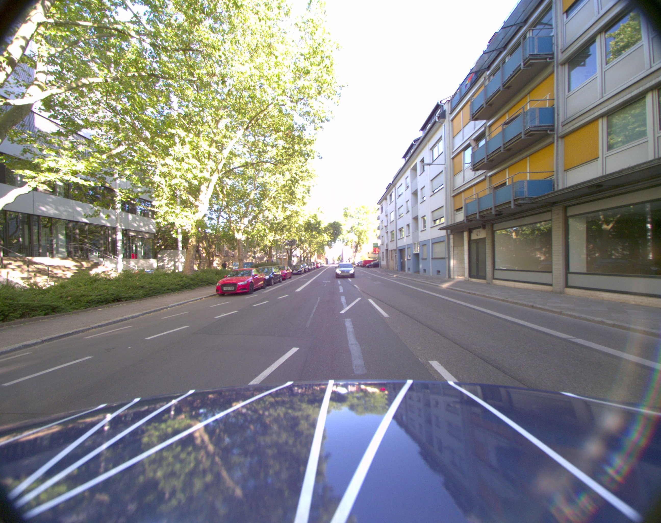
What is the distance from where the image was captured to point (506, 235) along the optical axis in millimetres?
12770

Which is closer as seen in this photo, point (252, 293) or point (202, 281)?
point (252, 293)

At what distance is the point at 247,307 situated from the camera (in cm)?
939

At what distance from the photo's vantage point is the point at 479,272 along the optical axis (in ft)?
46.0

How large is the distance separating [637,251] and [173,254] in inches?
1903

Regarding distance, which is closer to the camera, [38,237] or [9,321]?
[9,321]

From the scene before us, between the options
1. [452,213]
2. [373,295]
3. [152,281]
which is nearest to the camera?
[373,295]

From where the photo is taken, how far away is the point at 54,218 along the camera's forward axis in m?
17.9

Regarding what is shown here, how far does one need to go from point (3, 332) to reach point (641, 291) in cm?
1744

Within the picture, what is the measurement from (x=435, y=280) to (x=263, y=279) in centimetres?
1256

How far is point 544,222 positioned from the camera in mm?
9663

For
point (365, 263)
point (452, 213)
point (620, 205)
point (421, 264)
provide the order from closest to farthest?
point (620, 205) → point (452, 213) → point (421, 264) → point (365, 263)

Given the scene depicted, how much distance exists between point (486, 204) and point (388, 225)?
1094 inches

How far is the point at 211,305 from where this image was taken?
33.9 ft

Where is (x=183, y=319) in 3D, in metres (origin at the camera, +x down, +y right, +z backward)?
(1.82, -4.88, -7.62)

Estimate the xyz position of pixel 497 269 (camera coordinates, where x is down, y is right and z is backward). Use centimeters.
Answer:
(32, 914, -1281)

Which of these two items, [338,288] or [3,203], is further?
[338,288]

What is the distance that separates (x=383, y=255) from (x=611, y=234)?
100 ft

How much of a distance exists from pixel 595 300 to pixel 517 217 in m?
4.59

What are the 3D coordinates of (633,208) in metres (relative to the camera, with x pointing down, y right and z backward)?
(-1.61, 8.82, -6.80)

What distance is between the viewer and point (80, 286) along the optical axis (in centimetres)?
901

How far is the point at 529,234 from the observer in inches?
501

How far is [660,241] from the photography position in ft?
49.2
